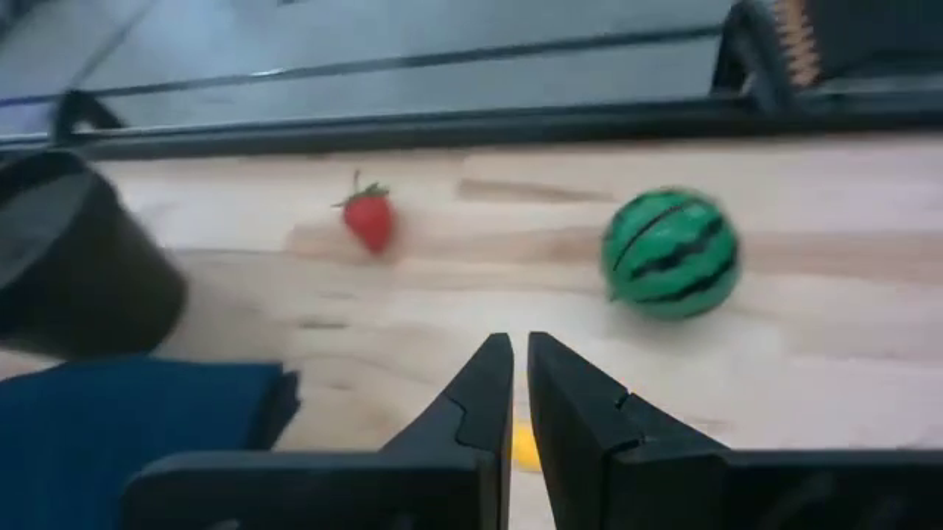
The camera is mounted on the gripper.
Someone faces the lens and wants the red strawberry at (369, 218). Starting from the striped green round toy at (671, 252), which way should they reach, their left or right?
right
Would a rightward sideways sweep of the gripper, in the camera's view, be the direction that could clip the red strawberry at (369, 218)?
no
If someone accidentally deleted half the image and the striped green round toy at (671, 252) survived, which half went, left or right?
left
